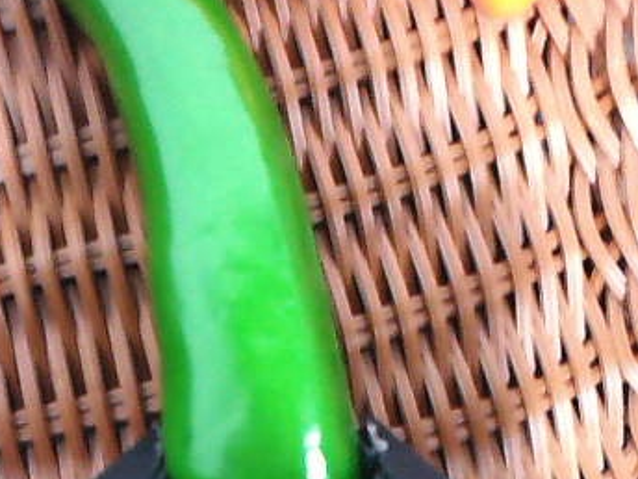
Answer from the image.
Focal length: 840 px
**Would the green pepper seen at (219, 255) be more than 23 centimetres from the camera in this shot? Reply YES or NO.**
NO

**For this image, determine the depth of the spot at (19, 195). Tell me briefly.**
15.0 centimetres, roughly.

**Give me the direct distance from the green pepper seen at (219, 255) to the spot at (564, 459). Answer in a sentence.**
It comes to 8.0 centimetres.

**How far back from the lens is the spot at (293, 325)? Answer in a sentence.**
I'd say 11.2 centimetres.

